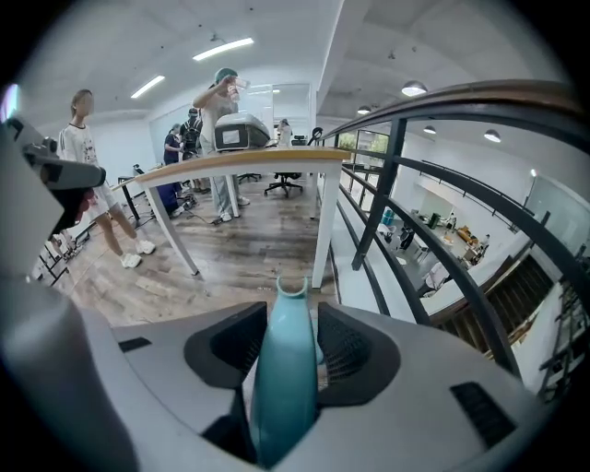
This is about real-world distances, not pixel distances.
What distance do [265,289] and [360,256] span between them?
2.056 ft

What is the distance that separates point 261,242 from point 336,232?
69.0cm

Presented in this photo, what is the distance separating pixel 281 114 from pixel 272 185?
3216 millimetres

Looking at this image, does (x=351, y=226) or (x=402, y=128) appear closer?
(x=402, y=128)

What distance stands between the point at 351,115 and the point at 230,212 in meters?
6.32

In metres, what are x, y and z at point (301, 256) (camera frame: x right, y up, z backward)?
(0.064, -0.180, -1.098)

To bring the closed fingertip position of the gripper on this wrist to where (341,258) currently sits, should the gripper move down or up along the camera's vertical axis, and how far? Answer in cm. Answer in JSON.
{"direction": "down", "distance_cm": 12.1}

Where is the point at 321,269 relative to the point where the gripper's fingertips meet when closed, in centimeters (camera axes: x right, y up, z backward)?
(16.0, -14.5, -65.0)

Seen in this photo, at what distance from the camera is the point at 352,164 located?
597.7 cm

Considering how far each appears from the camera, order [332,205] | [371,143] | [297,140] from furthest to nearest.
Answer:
[371,143]
[297,140]
[332,205]

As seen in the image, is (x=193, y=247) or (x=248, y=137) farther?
(x=193, y=247)

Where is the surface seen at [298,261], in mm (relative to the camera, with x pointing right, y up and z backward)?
(33, -209, -1057)

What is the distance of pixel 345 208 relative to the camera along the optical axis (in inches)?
52.55

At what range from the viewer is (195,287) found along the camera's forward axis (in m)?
0.83

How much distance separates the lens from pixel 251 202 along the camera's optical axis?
203.5cm

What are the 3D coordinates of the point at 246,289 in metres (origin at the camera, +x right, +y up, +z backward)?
(-0.307, -0.362, -0.843)

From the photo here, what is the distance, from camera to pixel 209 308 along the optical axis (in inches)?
28.15

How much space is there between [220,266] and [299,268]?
60.6cm

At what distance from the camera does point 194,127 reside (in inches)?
72.73

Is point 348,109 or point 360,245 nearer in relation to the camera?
point 360,245

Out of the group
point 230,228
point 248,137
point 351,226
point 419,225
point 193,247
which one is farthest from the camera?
point 230,228

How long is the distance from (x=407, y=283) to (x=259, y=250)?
40.73 inches

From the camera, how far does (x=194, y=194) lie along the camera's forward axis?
259.5cm

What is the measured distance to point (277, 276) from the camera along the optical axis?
3.092ft

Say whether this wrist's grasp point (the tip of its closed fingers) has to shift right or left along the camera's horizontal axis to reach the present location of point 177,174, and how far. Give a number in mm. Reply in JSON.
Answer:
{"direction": "left", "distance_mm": 482}

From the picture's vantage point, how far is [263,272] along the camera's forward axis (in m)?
0.97

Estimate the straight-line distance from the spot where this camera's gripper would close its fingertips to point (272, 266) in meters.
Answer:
0.94
